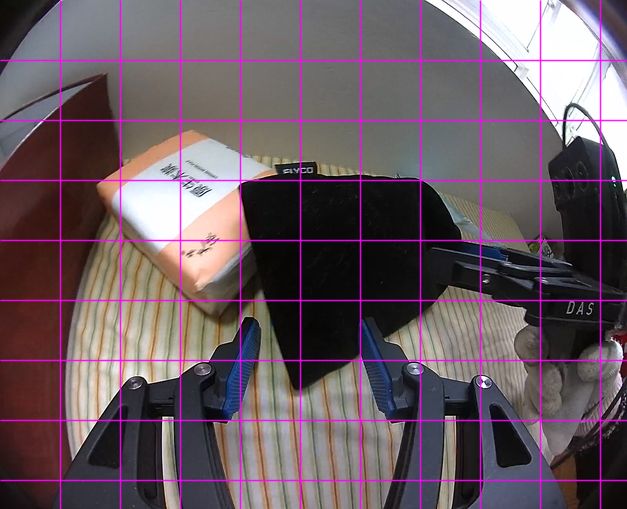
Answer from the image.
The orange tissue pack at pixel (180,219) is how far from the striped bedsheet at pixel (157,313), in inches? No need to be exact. 2 inches
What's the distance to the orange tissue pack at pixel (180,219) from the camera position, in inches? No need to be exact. 4 inches
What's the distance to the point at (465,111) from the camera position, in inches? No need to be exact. 7 inches
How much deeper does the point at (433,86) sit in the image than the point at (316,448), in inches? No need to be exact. 2 inches
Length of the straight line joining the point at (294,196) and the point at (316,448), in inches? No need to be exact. 5 inches
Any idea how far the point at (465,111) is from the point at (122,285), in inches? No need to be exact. 13 inches
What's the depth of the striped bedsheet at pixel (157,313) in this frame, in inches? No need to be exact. 5 inches
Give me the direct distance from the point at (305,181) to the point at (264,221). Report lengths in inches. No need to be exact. 1 inch
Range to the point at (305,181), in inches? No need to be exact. 4 inches
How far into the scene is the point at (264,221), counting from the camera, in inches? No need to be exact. 4 inches
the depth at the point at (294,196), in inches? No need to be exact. 4 inches
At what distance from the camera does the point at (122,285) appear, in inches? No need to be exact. 5 inches
